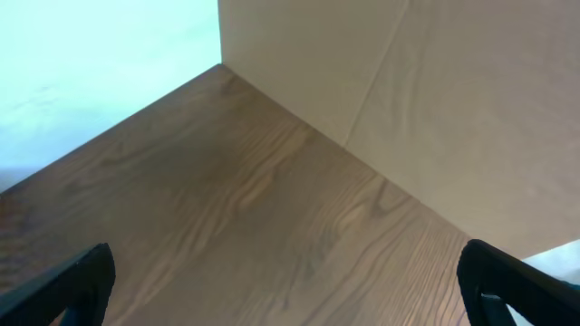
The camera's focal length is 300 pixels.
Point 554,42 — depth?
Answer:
Roughly 338 mm
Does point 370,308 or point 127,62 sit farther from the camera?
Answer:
Point 127,62
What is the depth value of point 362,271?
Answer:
Roughly 544 mm
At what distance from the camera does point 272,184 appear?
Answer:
Roughly 623 mm
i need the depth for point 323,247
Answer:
Roughly 560 mm
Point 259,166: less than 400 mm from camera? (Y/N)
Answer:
N
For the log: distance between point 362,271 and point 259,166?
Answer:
Roughly 296 mm
